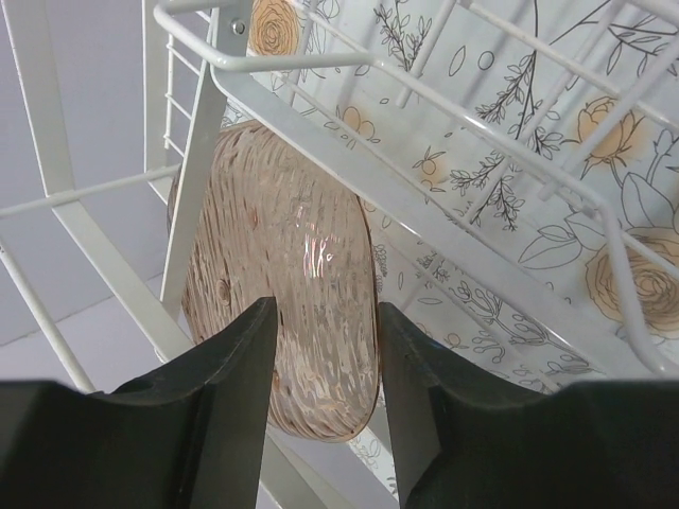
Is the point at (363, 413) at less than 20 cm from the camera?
yes

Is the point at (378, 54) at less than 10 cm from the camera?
no

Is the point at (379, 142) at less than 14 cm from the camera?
no

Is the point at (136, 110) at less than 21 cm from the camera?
no

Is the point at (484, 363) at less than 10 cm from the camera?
no

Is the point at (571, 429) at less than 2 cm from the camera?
no

